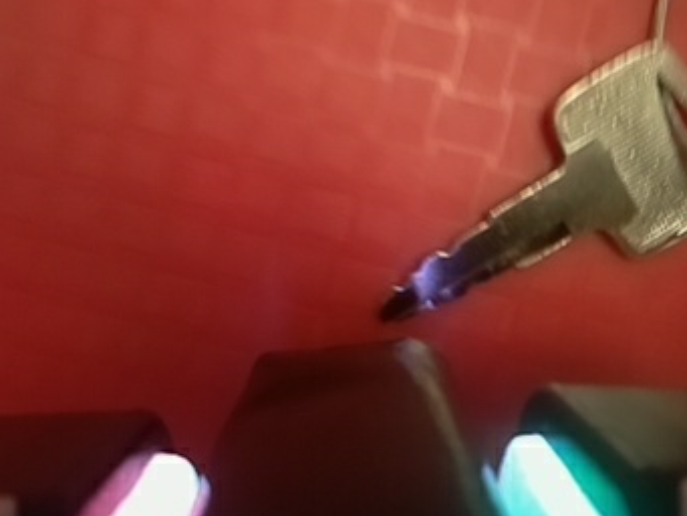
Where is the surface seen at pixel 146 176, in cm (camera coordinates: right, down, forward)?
(-2.7, -1.1, 8.9)

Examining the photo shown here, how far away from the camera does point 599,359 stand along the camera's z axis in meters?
0.09

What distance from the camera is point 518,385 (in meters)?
0.09

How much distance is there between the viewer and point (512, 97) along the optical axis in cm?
8.7

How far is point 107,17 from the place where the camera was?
0.09 meters

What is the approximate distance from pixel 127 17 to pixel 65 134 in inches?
0.71

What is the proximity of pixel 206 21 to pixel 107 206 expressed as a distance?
0.03 meters

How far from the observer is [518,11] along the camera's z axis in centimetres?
8.5

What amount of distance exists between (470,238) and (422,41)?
2.7 centimetres

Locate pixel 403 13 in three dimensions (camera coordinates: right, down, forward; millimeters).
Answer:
(8, -32, 85)

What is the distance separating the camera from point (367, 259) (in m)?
0.09

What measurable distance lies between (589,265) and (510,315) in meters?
0.01

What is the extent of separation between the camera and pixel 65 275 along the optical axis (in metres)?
0.09

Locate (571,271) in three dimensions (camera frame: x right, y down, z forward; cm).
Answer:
(3.1, 0.2, 9.0)

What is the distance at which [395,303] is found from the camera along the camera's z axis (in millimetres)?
91

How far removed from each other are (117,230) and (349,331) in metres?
0.04

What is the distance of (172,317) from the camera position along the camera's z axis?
0.09 m
